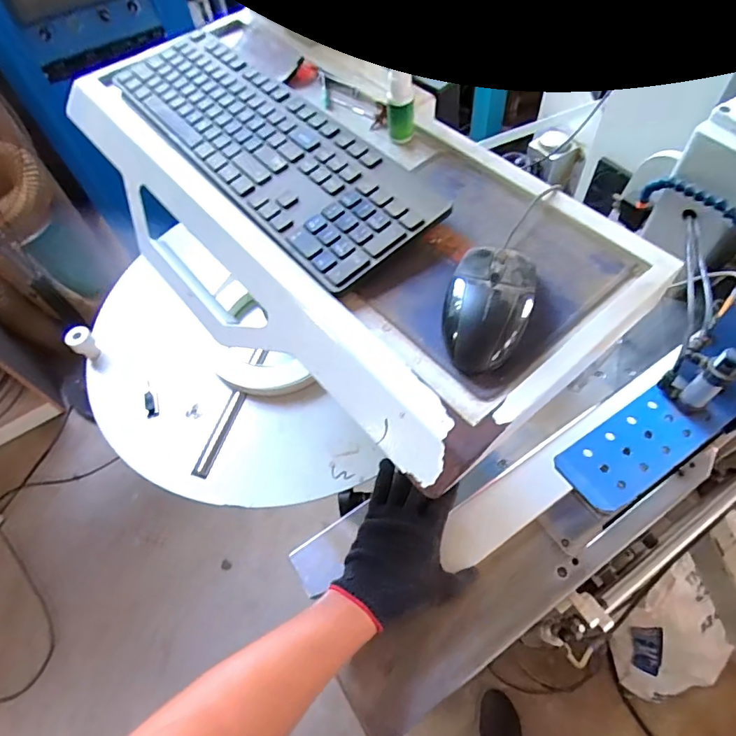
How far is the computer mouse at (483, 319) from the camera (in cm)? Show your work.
Endpoints: (507, 249), (466, 375)
Physical span ~ 9.5 cm
Span in the image = sqrt((507 - 466)**2 + (375 - 249)**2) = 133 px
Focal length ~ 480 px
Depth = focal length * physical span / span in the image = 480 * 9.5 / 133 = 34.3 cm
